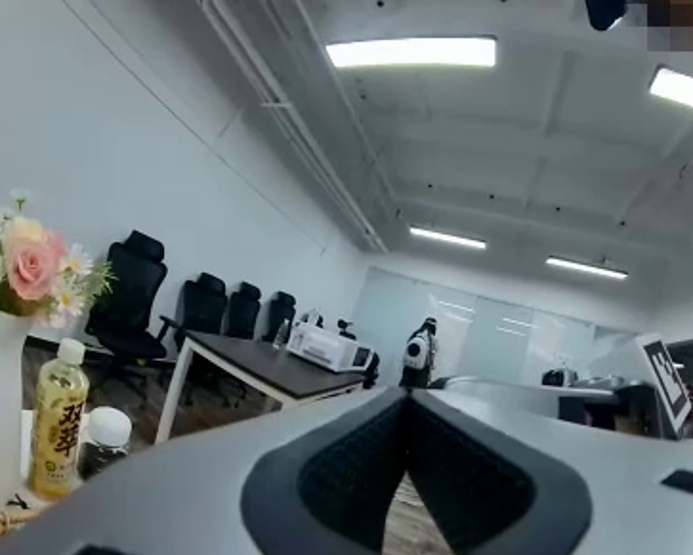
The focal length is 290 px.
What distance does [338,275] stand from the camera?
4999mm

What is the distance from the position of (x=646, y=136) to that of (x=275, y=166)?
4.101 metres

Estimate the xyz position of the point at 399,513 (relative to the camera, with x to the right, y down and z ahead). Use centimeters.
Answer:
(28.1, 158.8, 162.8)

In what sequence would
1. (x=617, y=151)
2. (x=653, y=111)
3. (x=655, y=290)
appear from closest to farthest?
(x=653, y=111), (x=617, y=151), (x=655, y=290)

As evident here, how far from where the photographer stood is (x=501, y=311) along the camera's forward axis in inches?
173.33

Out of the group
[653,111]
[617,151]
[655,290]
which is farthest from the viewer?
[655,290]

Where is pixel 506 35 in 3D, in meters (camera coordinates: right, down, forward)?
(1.212, -1.975, 1.613)

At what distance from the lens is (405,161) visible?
4.032 m

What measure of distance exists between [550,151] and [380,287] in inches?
143.92

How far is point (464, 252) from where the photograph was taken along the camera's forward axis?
16.198 ft

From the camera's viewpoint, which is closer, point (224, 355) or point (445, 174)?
point (224, 355)

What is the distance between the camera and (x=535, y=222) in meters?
3.596

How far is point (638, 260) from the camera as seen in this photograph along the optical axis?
3484 millimetres

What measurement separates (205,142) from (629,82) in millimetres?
3850

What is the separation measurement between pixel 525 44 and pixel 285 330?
305.2 cm

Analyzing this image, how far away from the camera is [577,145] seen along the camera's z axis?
2326 millimetres

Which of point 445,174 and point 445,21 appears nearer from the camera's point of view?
point 445,21

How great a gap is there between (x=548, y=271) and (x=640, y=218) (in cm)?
182.0

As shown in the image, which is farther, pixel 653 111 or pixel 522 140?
pixel 522 140

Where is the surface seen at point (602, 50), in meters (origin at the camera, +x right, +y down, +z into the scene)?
(1.909, -1.780, 1.266)

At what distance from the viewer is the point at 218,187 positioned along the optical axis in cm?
269.2

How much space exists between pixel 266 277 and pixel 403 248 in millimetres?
2834

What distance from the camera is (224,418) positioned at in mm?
2287
